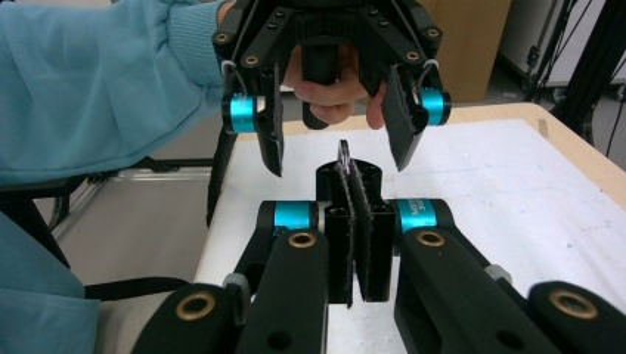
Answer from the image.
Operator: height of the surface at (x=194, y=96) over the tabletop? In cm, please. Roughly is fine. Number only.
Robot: 19
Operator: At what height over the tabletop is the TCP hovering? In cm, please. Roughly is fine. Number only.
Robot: 22
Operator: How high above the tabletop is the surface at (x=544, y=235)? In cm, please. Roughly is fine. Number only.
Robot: 0
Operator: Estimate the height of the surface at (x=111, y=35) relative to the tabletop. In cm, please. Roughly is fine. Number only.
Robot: 24
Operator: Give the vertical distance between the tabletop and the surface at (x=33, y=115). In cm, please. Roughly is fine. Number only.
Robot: 19
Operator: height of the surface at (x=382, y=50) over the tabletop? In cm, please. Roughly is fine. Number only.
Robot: 25
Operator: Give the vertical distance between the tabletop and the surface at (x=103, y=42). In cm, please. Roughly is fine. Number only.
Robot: 24
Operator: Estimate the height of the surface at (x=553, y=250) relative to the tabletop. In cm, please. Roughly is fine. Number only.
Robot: 0
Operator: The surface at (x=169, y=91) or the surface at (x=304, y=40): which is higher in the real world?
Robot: surface at (x=304, y=40)
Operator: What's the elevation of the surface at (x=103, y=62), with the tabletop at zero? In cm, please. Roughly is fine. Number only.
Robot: 22
